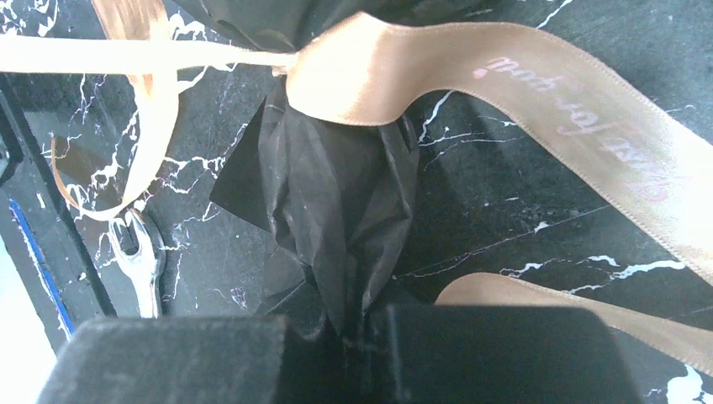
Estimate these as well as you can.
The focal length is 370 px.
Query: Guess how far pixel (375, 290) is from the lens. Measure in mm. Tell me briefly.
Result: Pixel (375, 290) appears at a camera distance of 81 mm.
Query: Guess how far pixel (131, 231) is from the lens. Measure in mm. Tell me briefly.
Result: Pixel (131, 231) appears at a camera distance of 239 mm.
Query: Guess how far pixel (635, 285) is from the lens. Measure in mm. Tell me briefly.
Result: Pixel (635, 285) appears at a camera distance of 109 mm.
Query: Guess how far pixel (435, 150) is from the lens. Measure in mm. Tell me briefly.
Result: Pixel (435, 150) appears at a camera distance of 130 mm.
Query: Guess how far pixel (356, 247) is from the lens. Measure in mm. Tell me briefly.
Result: Pixel (356, 247) appears at a camera distance of 84 mm.
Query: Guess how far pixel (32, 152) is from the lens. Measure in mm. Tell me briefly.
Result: Pixel (32, 152) appears at a camera distance of 297 mm.
